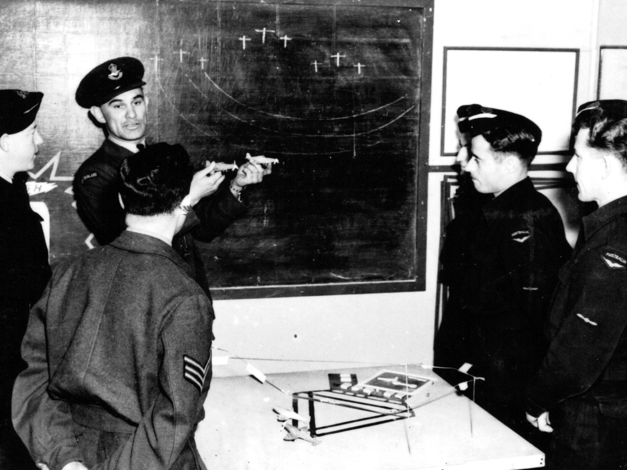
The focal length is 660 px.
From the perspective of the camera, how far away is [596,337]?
1.90 metres

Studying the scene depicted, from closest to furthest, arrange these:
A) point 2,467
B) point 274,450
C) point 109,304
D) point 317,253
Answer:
point 109,304 < point 274,450 < point 2,467 < point 317,253

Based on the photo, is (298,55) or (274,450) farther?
(298,55)

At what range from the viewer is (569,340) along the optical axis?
76.7 inches

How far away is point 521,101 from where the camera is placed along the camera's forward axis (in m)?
3.32

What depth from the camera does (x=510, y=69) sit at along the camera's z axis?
10.8ft

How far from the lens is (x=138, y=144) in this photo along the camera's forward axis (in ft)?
8.82

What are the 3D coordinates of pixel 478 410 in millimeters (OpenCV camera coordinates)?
(574, 611, 2323)

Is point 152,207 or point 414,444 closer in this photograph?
point 152,207

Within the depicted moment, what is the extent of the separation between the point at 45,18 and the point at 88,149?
55 centimetres

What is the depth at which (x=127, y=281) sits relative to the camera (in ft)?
5.24

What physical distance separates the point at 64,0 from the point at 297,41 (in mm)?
995

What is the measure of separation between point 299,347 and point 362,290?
41 centimetres

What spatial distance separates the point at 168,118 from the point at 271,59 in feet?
1.73

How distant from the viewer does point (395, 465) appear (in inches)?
76.1

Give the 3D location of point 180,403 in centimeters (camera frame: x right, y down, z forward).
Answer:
(-31, 39, 152)

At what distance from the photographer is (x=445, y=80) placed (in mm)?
3197

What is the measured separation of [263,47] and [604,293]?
5.87 ft

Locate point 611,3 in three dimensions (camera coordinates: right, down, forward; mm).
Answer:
(1411, -1095, 3177)

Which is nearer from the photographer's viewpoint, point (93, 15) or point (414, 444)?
point (414, 444)

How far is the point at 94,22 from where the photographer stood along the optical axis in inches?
108

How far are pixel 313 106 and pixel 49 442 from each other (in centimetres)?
191

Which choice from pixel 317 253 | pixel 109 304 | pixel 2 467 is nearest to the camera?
pixel 109 304
